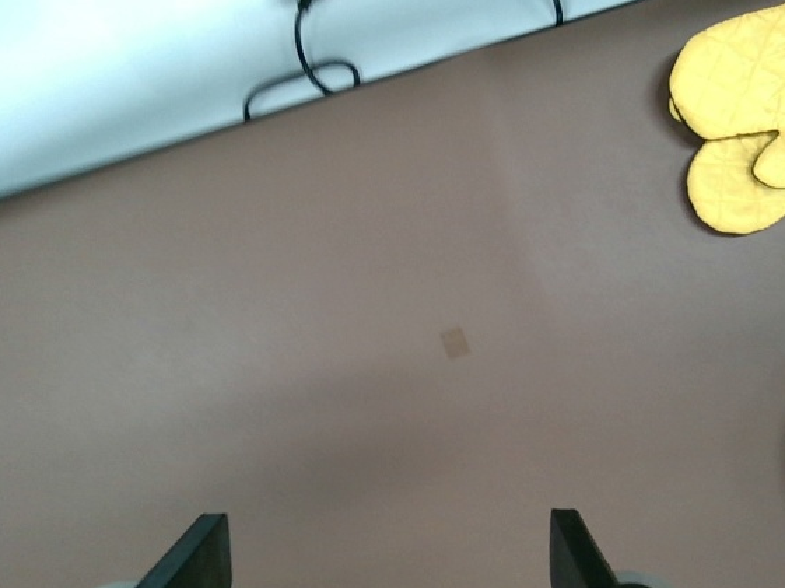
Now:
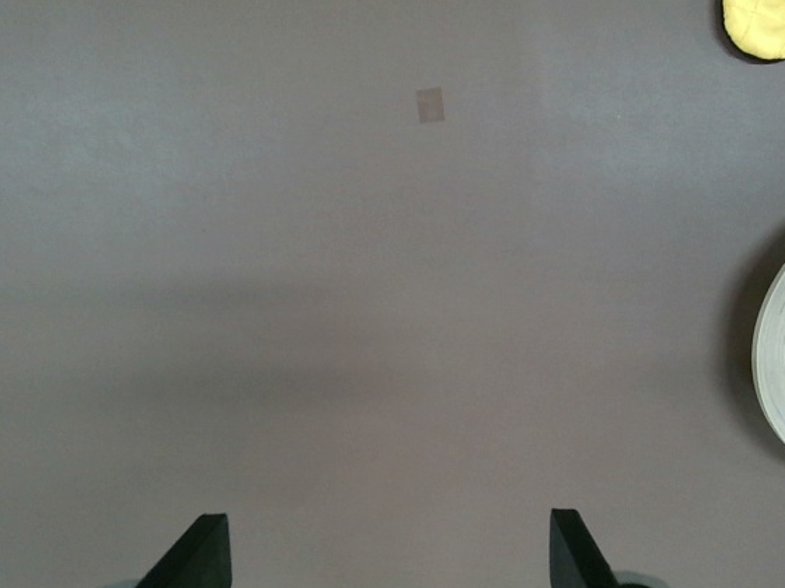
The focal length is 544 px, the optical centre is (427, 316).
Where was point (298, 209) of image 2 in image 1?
[359, 458]
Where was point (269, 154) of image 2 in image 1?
[325, 416]
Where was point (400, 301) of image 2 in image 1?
[470, 522]
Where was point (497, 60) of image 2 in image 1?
[504, 292]
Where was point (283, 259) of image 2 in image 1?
[355, 506]
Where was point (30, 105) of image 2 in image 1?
[124, 420]
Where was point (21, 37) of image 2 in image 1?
[113, 368]
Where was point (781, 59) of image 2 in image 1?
[761, 230]
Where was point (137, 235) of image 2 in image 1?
[225, 510]
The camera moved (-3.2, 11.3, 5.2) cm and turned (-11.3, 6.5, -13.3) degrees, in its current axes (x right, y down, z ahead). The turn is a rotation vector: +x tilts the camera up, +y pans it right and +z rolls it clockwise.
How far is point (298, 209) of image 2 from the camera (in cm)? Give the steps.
Match in image 1: (359, 458)
Lens distortion: small
Corrected for the turn = (359, 458) rotated by (11.3, -6.5, 13.3) degrees = (280, 324)
Shift in y = 324 - 209 = 115 px
Pixels from centre = 324 - 316 = 8 px
Depth = (focal length * move down - pixels from centre * move ahead) / shift = (544 * 11.3 - 8 * 5.2) / 115 = (6147.2 - 41.6) / 115 = 6105.6 / 115 = 53.1 cm
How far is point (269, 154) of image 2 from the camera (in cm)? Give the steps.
Match in image 1: (325, 416)
Lens distortion: small
Corrected for the turn = (325, 416) rotated by (11.3, -6.5, 13.3) degrees = (253, 276)
Shift in y = 276 - 154 = 122 px
Pixels from centre = 276 - 316 = -40 px
Depth = (focal length * move down - pixels from centre * move ahead) / shift = (544 * 11.3 - (-40) * 5.2) / 122 = (6147.2 - (-208)) / 122 = 6355.2 / 122 = 52.1 cm
